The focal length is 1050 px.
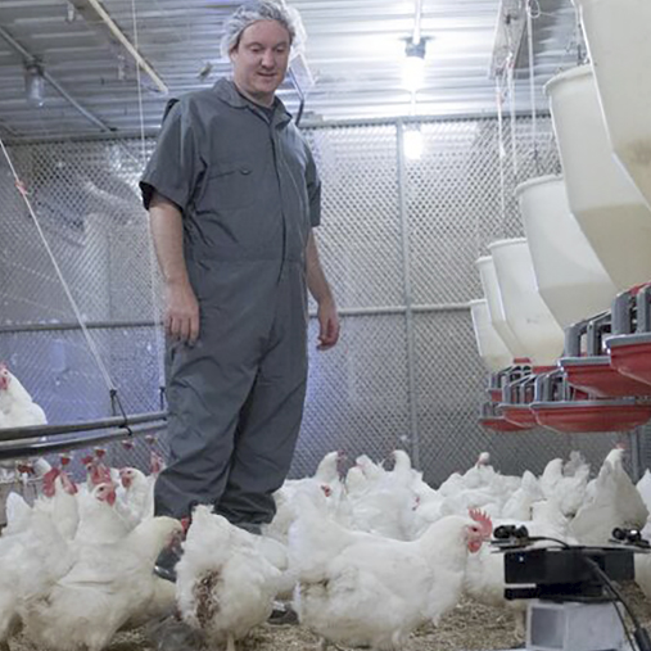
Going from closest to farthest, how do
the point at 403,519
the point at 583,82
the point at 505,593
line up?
the point at 505,593, the point at 583,82, the point at 403,519

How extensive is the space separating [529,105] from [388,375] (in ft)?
7.76

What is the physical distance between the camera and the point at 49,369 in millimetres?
7502

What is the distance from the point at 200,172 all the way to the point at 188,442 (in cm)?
87

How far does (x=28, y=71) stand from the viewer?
23.6 feet

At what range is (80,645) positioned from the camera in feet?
9.47

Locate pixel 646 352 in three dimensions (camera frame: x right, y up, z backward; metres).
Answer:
(0.55, -0.05, -1.79)

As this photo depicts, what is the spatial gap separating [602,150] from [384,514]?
8.63 feet

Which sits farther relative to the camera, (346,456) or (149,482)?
(346,456)

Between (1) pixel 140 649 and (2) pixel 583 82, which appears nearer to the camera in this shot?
(2) pixel 583 82

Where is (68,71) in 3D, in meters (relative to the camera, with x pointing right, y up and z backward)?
(-1.75, 1.72, -7.40)

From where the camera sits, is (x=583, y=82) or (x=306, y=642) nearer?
(x=583, y=82)

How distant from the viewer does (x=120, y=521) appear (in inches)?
129

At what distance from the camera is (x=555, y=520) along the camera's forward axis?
376 centimetres

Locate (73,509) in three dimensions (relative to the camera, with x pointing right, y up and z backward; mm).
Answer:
(-806, -589, -3358)

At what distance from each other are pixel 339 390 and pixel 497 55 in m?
2.47

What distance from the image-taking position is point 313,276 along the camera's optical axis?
4.05 meters

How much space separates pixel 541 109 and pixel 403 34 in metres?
1.53

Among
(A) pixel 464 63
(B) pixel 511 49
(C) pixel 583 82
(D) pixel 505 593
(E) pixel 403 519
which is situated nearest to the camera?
(D) pixel 505 593

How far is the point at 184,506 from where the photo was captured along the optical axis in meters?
3.37

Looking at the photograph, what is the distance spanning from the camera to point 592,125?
92.1 inches

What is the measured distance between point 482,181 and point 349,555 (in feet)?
16.6

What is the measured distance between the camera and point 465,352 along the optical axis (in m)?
7.28
